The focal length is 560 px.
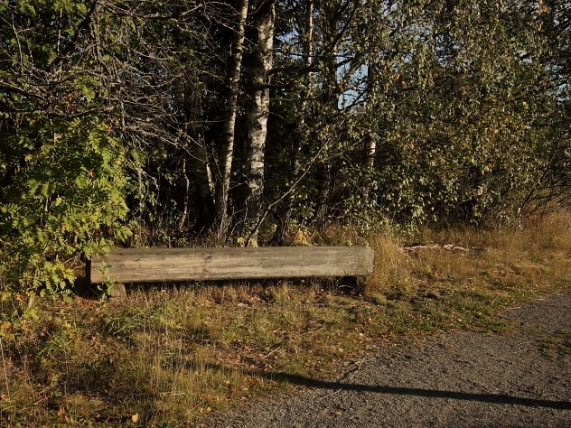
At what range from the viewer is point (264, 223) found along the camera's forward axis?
9369 millimetres

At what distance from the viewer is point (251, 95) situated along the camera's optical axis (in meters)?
8.99

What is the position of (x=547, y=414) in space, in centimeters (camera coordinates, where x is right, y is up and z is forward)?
(200, -155, 457)

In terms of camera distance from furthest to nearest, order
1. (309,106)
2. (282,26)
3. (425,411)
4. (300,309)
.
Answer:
(282,26)
(309,106)
(300,309)
(425,411)

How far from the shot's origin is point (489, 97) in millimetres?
9761

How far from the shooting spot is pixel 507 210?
40.6ft

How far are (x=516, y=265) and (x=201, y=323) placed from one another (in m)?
6.08

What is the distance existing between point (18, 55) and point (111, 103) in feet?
3.61

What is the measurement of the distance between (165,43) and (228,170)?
7.28 ft

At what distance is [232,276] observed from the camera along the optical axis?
287 inches

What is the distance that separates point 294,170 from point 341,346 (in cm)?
414

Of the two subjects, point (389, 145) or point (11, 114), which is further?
point (389, 145)

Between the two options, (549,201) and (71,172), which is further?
(549,201)

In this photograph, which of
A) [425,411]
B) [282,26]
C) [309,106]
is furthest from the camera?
[282,26]

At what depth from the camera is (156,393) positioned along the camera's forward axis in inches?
173

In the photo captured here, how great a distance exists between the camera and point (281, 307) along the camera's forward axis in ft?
23.2

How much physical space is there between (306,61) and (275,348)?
4.99 metres

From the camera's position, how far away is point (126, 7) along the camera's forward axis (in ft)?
19.8

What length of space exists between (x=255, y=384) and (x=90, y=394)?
1.39 m

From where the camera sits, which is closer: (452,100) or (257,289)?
(257,289)

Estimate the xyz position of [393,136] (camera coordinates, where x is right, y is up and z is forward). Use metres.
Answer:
(1.67, 1.21, 9.09)

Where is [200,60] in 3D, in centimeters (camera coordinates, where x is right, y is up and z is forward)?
(-125, 224, 812)

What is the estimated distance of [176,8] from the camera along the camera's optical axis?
8121 millimetres
